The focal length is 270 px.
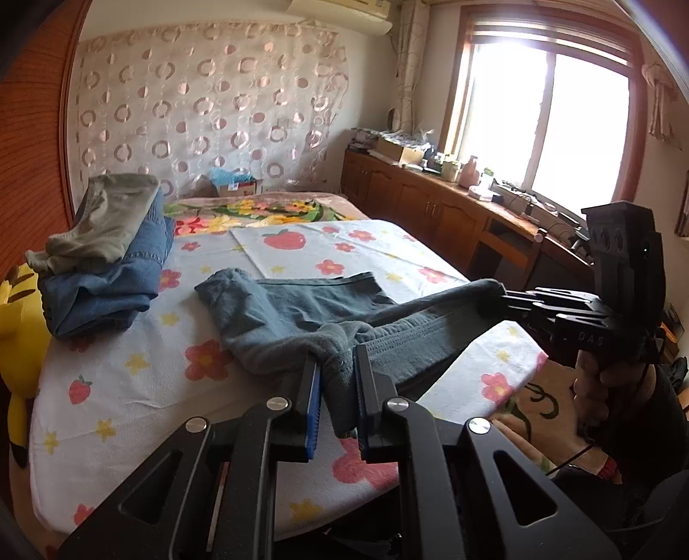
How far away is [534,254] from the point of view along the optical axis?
720 mm

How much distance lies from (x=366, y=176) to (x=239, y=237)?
6.078 feet

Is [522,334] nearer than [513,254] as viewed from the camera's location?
Yes

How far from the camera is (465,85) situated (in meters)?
1.429

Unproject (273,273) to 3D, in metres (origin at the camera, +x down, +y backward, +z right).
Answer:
(-0.027, -0.382, -0.094)

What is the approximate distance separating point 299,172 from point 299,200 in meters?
0.815

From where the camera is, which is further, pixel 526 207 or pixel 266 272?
pixel 526 207

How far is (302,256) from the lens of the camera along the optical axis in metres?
0.434

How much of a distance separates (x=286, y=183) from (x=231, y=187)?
549 millimetres

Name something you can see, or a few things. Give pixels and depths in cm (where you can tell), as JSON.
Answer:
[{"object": "grey-green garment", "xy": [103, 215]}, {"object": "flowered sheet", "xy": [128, 387], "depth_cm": 18.9}]

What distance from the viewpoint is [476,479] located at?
44 mm

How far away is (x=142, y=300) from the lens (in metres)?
0.230

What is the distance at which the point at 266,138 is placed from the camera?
1812 millimetres

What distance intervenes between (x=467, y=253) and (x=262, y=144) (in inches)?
66.87

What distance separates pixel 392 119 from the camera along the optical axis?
197.5 centimetres

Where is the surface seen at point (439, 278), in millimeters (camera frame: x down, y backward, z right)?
(-24, -449, 178)

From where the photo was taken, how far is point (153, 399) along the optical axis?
189 millimetres

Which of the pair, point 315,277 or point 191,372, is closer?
point 191,372
